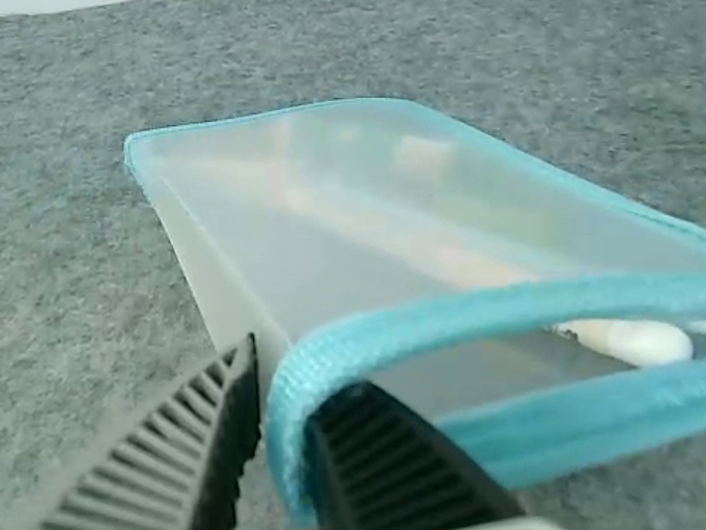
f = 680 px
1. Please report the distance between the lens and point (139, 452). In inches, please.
approximately 3.8 in
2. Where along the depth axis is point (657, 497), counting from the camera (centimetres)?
approximately 19.4 cm
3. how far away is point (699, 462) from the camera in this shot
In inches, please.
approximately 7.9 in
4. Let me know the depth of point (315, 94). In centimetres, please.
approximately 32.8 cm
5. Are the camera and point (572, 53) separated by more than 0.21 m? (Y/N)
Y
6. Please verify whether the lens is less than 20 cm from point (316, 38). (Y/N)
N
